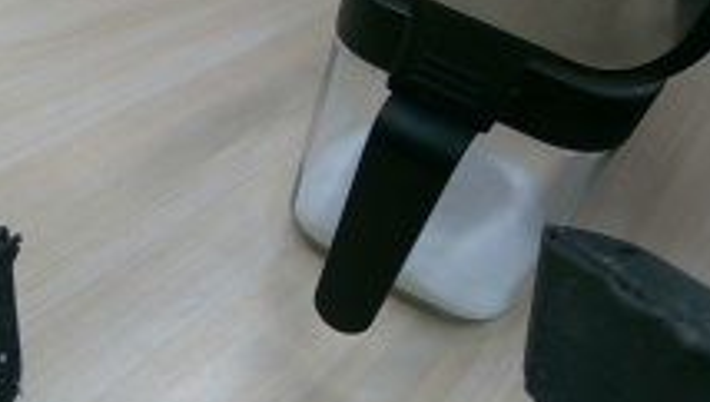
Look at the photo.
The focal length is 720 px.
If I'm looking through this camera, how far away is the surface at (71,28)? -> 0.278 m
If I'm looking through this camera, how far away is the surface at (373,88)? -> 0.177 m
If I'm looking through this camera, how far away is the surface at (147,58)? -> 0.275 m
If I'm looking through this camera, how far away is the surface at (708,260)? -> 0.269 m
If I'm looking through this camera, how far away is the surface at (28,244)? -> 0.193 m
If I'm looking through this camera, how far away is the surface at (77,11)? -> 0.289 m
